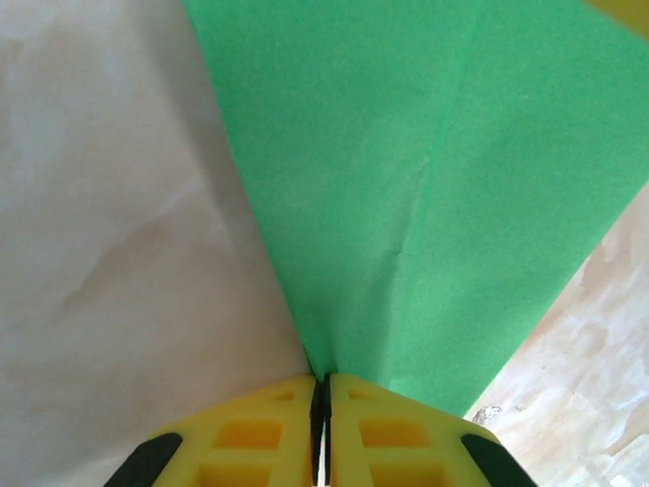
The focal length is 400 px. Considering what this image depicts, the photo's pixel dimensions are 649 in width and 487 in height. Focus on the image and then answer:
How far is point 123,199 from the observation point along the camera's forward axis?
2.50 inches

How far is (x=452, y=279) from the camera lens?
96 millimetres

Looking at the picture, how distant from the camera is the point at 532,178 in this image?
0.092 metres

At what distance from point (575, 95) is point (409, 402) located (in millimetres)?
75

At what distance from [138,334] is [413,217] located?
0.194ft

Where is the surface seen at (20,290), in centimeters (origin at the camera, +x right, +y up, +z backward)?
(-4.7, -0.7, -6.3)

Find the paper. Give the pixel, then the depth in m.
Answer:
(426, 183), 0.084 m

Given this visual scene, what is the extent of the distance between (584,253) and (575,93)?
45 mm

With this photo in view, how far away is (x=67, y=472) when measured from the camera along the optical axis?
0.077 metres

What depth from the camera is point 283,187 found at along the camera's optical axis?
0.073 m

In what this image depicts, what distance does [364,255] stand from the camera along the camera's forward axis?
0.085 metres

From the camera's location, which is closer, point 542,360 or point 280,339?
point 280,339

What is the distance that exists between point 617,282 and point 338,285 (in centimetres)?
9.7

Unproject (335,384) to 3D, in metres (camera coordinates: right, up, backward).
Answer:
(0.004, -0.028, -0.082)

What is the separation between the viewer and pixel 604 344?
13.4 cm

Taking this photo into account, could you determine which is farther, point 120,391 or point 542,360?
point 542,360

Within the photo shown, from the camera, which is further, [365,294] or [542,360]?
[542,360]

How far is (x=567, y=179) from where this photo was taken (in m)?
0.096
